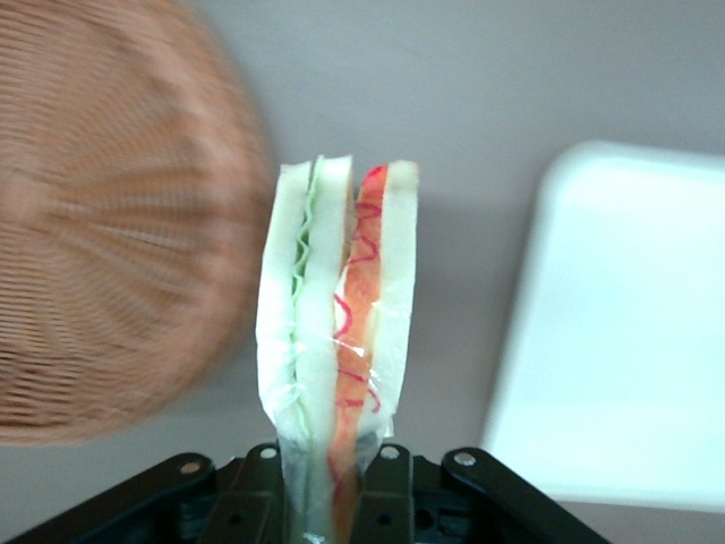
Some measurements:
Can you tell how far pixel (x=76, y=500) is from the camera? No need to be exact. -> 34 cm
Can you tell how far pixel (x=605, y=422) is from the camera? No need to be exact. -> 34 cm
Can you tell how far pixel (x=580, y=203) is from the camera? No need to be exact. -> 29 cm
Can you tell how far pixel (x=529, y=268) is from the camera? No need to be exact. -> 30 cm
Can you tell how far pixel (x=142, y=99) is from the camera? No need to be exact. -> 25 cm
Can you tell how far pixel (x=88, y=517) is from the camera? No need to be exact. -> 9 cm
